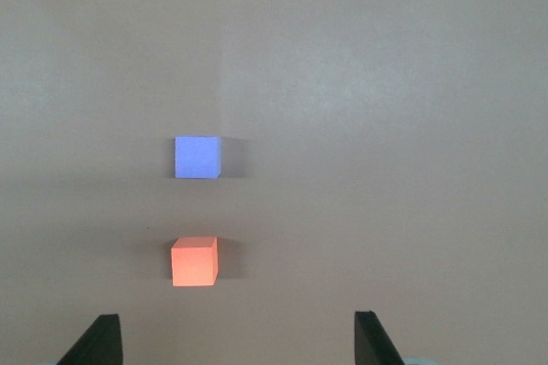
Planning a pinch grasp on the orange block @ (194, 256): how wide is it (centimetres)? 6.8 cm
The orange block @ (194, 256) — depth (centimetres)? 59.4 cm
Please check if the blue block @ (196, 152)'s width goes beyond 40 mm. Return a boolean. True
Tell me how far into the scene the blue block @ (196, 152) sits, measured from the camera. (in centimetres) 56.8 cm
